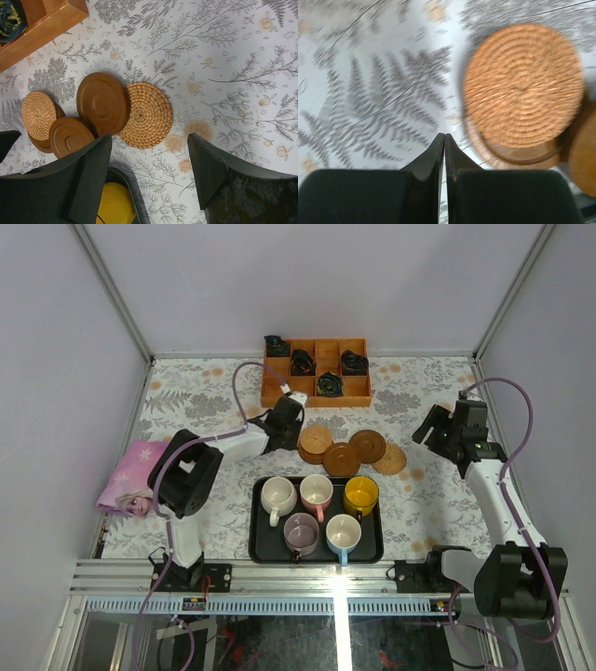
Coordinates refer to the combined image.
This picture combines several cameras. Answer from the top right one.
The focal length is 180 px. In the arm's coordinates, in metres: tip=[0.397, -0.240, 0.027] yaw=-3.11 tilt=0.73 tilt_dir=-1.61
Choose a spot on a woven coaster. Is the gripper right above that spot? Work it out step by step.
Woven coaster: at (523, 84)
Spot straight below the gripper: (442, 132)
Offset right in the image ≈ 0.064 m
Offset up in the image ≈ 0.043 m
Image right, in the arm's axes = (cos(yaw), sin(yaw)) = (cos(-3.11), sin(-3.11)) = (-1.000, -0.032)
Image up, in the arm's axes = (-sin(yaw), cos(yaw)) = (0.032, -1.000)
Move = offset right × image right + offset up × image up = 0.064 × (-1.000, -0.032) + 0.043 × (0.032, -1.000) = (-0.063, -0.045) m
Target = tip + move = (0.397, -0.240) + (-0.063, -0.045) = (0.334, -0.285) m
Distance to move = √((-0.063)² + (-0.045)²) = 0.077 m
Lined up (within 0.02 m)? 0.077 ≥ 0.02, so no
